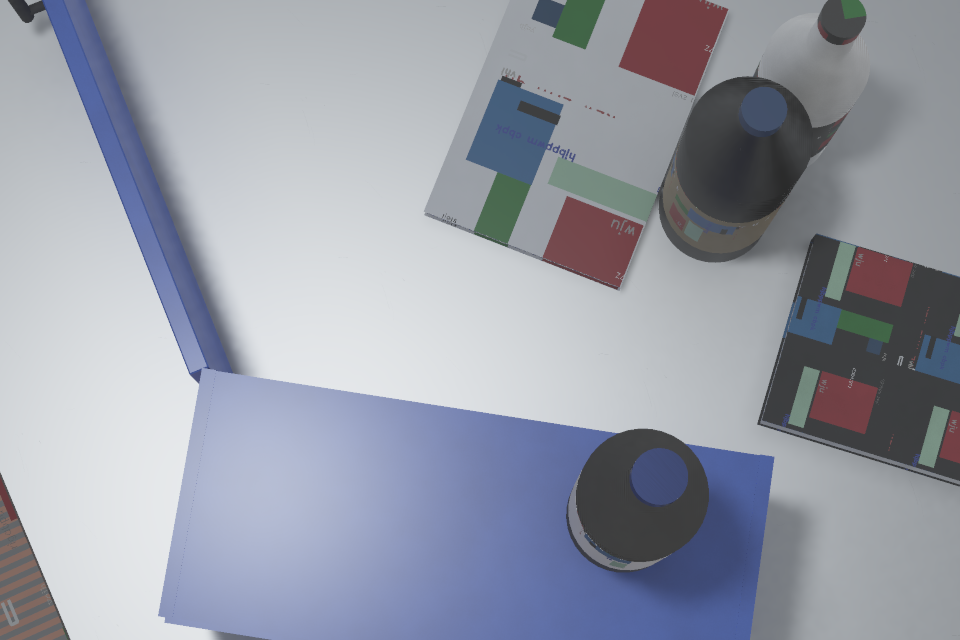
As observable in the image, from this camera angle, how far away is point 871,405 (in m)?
1.658

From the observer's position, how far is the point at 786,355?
1664mm

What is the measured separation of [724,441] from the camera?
5.525ft

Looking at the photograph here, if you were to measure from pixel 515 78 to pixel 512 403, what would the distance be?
0.851 feet

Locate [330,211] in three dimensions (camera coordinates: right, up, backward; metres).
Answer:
(-0.119, 0.086, -1.713)

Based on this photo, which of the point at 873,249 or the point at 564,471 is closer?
the point at 564,471

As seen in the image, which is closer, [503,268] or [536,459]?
[536,459]

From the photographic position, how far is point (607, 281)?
1.689m

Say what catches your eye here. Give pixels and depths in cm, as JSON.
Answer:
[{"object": "book", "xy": [576, 128], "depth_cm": 170.8}]

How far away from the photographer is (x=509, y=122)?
5.607ft

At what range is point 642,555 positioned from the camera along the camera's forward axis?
1238 mm

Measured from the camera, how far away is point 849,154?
1.720 metres

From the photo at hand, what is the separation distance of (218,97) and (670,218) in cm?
37.8

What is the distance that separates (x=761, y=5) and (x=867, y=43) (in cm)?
9.1

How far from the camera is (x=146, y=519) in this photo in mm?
1675

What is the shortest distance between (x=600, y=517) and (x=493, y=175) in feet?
1.734

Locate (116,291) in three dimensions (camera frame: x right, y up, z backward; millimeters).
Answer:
(-288, 23, -1703)

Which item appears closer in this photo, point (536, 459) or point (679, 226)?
point (536, 459)
